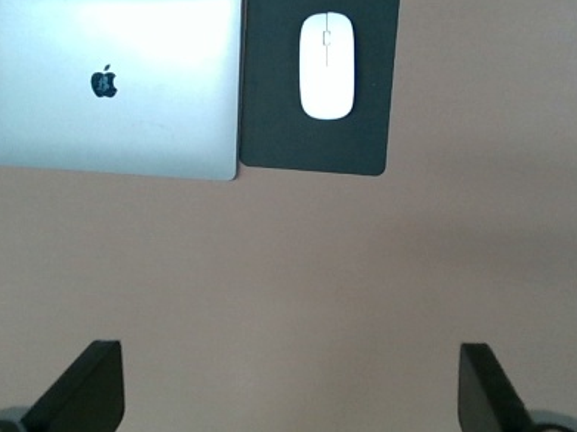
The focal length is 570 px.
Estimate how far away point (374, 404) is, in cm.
68.4
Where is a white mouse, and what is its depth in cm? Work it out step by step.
Location: (326, 46)
Endpoints: (327, 12), (327, 120)
Size in pixels = 120 - 12 = 108 px
Real size ~ 11.5 cm
Depth = focal length * real size / size in pixels = 570 * 11.5 / 108 = 60.7 cm
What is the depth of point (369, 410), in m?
0.685
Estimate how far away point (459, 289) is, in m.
0.659
